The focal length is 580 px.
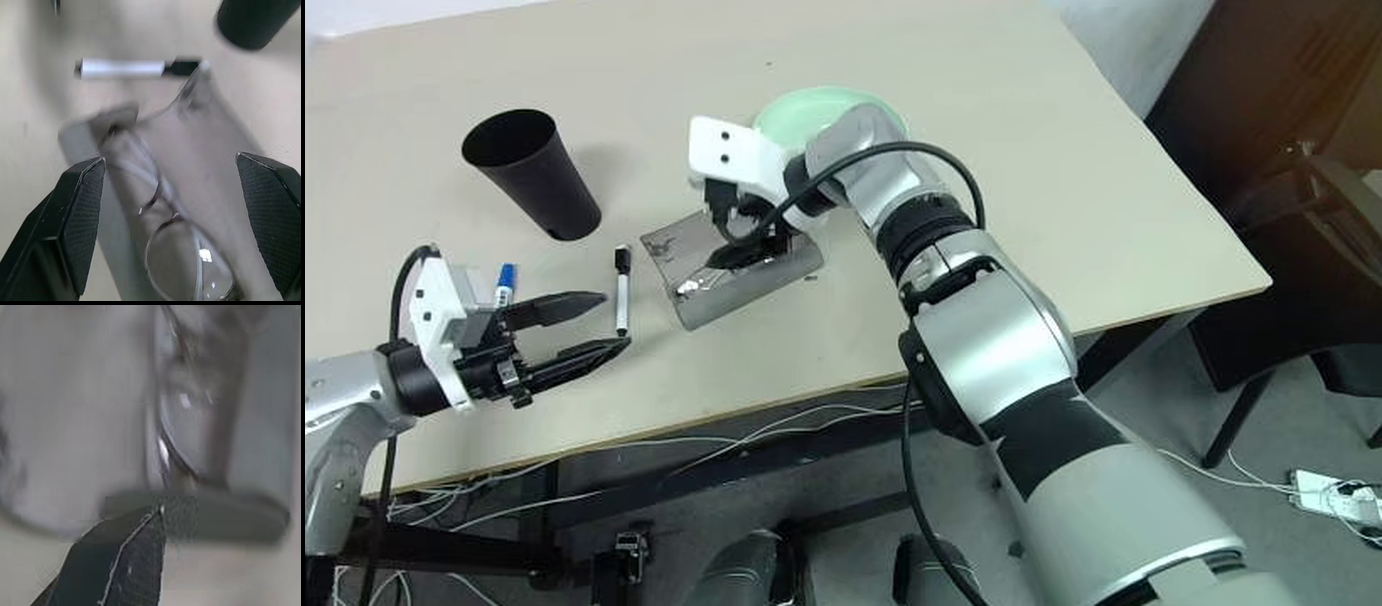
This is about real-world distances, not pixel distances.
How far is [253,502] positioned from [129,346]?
11.8cm

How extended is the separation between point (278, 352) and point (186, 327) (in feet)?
0.12

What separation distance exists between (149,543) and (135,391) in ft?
0.47

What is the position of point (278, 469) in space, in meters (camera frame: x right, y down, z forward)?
(0.038, 0.004, 0.169)

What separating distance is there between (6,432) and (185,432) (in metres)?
0.06

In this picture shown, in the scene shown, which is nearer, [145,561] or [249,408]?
[145,561]

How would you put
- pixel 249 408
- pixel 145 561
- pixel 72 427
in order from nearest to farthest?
pixel 145 561 → pixel 249 408 → pixel 72 427

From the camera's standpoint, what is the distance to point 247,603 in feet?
0.53

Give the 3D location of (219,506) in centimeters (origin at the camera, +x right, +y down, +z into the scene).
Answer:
(2.0, 1.4, 16.3)

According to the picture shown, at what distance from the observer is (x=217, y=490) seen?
158mm

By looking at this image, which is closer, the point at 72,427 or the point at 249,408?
the point at 249,408

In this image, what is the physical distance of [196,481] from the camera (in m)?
0.16

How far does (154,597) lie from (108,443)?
12.1 cm

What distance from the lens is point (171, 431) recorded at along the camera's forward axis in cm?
18.2

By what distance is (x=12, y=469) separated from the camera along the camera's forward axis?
0.19m

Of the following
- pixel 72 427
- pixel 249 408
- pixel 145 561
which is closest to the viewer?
pixel 145 561

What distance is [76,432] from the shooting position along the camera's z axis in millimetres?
220

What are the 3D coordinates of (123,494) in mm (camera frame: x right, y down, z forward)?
(-8, 11, 171)

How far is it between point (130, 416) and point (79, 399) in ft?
0.08

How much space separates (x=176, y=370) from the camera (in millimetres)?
199

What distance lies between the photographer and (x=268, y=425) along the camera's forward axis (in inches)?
6.95

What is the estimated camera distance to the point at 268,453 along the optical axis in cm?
16.9
